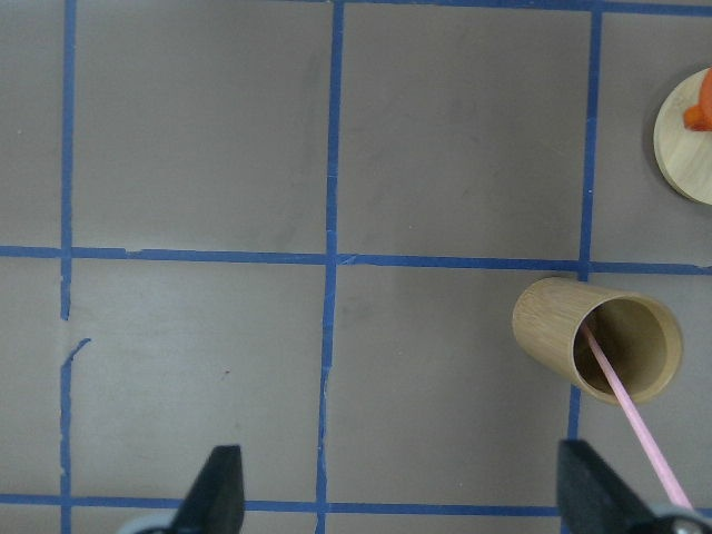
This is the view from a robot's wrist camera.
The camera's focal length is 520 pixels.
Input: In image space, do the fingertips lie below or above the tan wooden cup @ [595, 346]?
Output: Below
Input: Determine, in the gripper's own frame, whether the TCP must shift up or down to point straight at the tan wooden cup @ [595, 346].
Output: Down
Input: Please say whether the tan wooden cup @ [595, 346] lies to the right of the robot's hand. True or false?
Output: True
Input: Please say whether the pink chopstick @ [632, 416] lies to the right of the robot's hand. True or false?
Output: True
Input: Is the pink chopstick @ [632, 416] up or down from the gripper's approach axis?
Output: Down
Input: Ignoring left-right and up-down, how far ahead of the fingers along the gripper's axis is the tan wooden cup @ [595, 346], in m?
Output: 0.242 m
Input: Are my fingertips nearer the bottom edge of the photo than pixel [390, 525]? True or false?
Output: False
